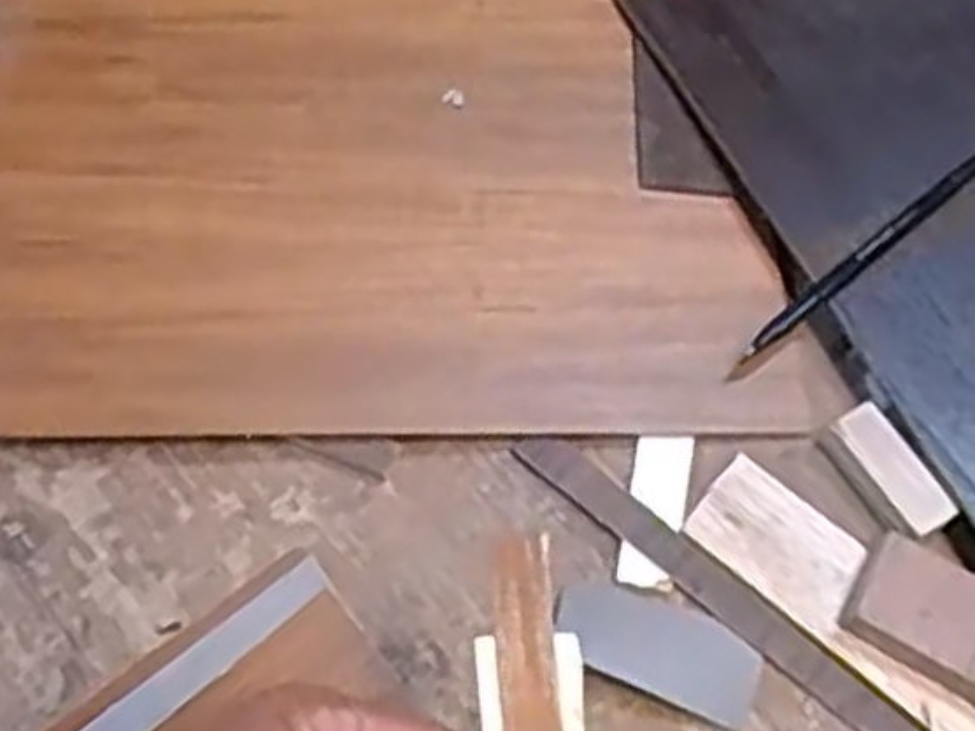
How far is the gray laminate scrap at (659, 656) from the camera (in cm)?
45.5
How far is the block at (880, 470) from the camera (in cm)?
47.9
